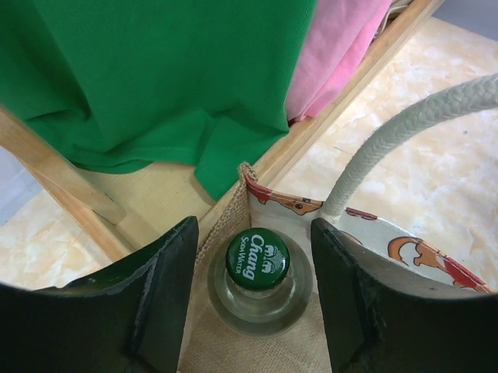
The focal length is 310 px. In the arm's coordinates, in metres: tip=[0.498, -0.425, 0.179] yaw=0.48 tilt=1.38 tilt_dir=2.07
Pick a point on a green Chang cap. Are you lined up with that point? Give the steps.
Green Chang cap: pixel (258, 258)
Where the gripper would land, going straight down: (268, 286)
Error right in the image ≈ 0.003 m
Error up in the image ≈ -0.021 m, after correcting for the viewing angle (in raw pixels, the point is above the landing spot)
Image right, in the arm's axes = (cos(yaw), sin(yaw)) = (cos(0.48), sin(0.48)) = (0.887, 0.462)
Image up, in the arm's axes = (-sin(yaw), cos(yaw)) = (-0.462, 0.887)
Move = error right · image right + error up · image up = 0.003 · (0.887, 0.462) + (-0.021) · (-0.462, 0.887) = (0.012, -0.017) m
New position = tip + move = (0.498, -0.425) + (0.012, -0.017) = (0.510, -0.442) m
Distance to move = √(0.012² + (-0.017)²) = 0.021 m
Lined up (within 0.02 m)? 0.021 ≥ 0.02, so no
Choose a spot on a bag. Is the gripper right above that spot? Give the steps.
Bag: pixel (212, 349)
Where the gripper would land, going straight down: (268, 286)
Error right in the image ≈ -0.050 m
Error up in the image ≈ -0.053 m
Image right, in the arm's axes = (cos(yaw), sin(yaw)) = (cos(0.48), sin(0.48)) = (0.887, 0.462)
Image up, in the arm's axes = (-sin(yaw), cos(yaw)) = (-0.462, 0.887)
Move = error right · image right + error up · image up = -0.050 · (0.887, 0.462) + (-0.053) · (-0.462, 0.887) = (-0.020, -0.070) m
New position = tip + move = (0.498, -0.425) + (-0.020, -0.070) = (0.478, -0.495) m
Distance to move = √((-0.020)² + (-0.070)²) = 0.073 m
Lined up (within 0.02 m)? 0.073 ≥ 0.02, so no
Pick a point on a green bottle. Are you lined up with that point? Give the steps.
Green bottle: pixel (260, 280)
Where the gripper would land, going straight down: (268, 286)
Error right in the image ≈ 0.004 m
Error up in the image ≈ -0.030 m
Image right, in the arm's axes = (cos(yaw), sin(yaw)) = (cos(0.48), sin(0.48)) = (0.887, 0.462)
Image up, in the arm's axes = (-sin(yaw), cos(yaw)) = (-0.462, 0.887)
Move = error right · image right + error up · image up = 0.004 · (0.887, 0.462) + (-0.030) · (-0.462, 0.887) = (0.017, -0.025) m
New position = tip + move = (0.498, -0.425) + (0.017, -0.025) = (0.515, -0.450) m
Distance to move = √(0.017² + (-0.025)²) = 0.030 m
Lined up (within 0.02 m)? 0.030 ≥ 0.02, so no
